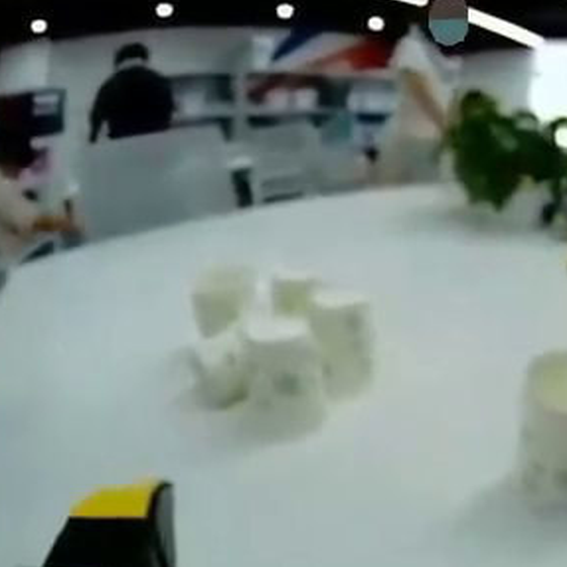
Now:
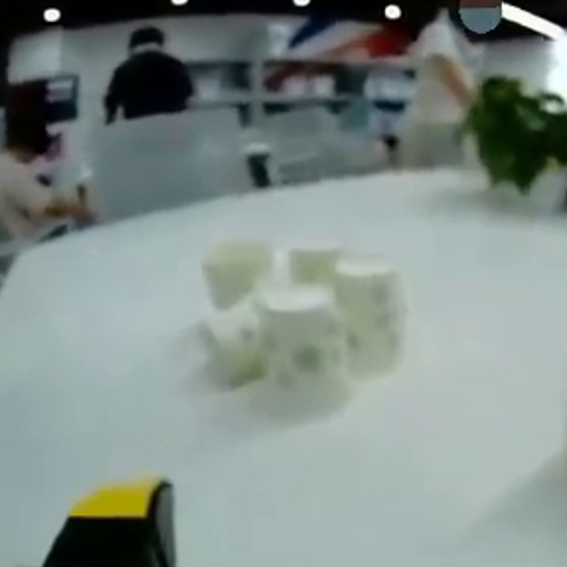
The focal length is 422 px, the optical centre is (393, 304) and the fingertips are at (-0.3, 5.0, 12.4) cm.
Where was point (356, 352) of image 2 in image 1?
[331, 377]
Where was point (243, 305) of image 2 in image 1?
[228, 333]
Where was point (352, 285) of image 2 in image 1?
[327, 316]
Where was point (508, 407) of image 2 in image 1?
[472, 425]
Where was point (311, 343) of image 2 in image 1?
[289, 371]
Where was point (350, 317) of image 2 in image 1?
[325, 346]
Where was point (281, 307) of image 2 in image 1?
[262, 338]
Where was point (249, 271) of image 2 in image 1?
[234, 300]
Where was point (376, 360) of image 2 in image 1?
[350, 383]
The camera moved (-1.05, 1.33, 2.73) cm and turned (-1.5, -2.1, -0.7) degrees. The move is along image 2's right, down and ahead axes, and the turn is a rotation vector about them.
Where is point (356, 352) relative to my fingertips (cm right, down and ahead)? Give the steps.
In image 1: (331, 377)
Lens distortion: too large to triangulate
Depth ≈ 32.9 cm
Right of the camera = (x - centre x) × depth / focal length = (356 - 393) × 32.9 / 422 = -2.9 cm
Down from the camera = (y - centre y) × depth / focal length = (352 - 304) × 32.9 / 422 = 3.7 cm
From the fingertips = (right, down, depth) - fingertips = (-2.9, 3.7, 32.9) - (-0.3, 5.0, 12.4) = (-2.6, -1.3, 20.5) cm
Between the fingers? no
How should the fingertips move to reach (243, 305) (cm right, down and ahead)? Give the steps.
In image 1: (228, 333)
Lens distortion: too large to triangulate
Depth ≈ 32.7 cm
Right of the camera ≈ -12.1 cm
Down from the camera ≈ 0.0 cm
From the fingertips = (right, down, depth) - fingertips = (-12.1, 0.0, 32.7) - (-0.3, 5.0, 12.4) = (-11.8, -5.0, 20.3) cm
Between the fingers? no
